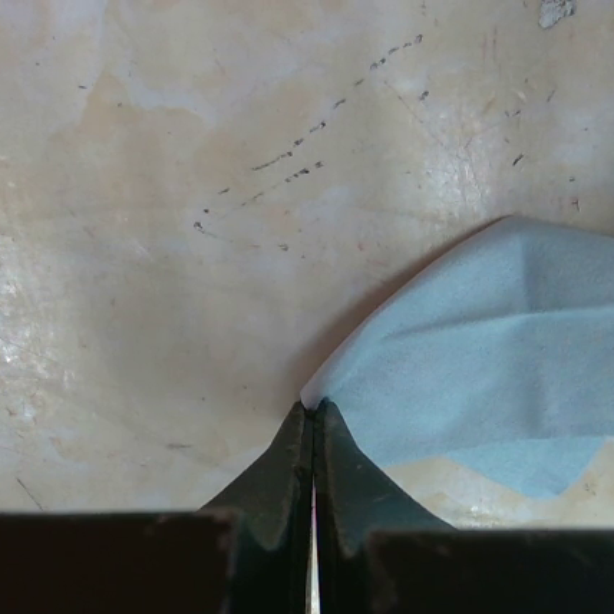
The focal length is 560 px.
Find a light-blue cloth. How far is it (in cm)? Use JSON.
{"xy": [545, 340], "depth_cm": 14.8}
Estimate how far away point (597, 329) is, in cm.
14.8
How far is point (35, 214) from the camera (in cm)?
12.9
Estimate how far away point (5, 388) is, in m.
0.140
